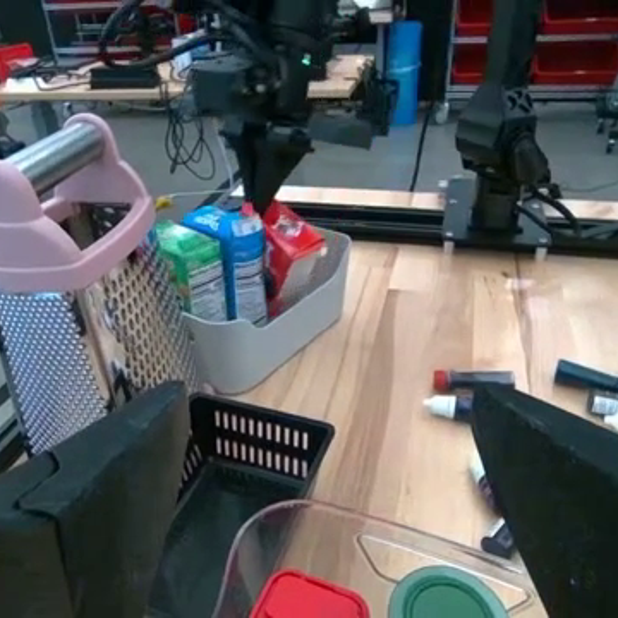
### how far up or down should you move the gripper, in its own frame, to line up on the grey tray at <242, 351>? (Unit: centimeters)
down: 13.2 centimeters

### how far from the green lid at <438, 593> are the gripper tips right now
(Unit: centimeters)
approx. 15.2 centimeters

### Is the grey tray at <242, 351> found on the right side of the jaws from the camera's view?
no

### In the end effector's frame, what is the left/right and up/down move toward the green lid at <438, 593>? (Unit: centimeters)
right: 5.1 centimeters, down: 12.4 centimeters

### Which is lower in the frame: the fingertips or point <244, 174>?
the fingertips

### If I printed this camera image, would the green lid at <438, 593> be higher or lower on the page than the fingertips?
lower

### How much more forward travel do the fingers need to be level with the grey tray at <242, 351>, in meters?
approx. 0.329 meters

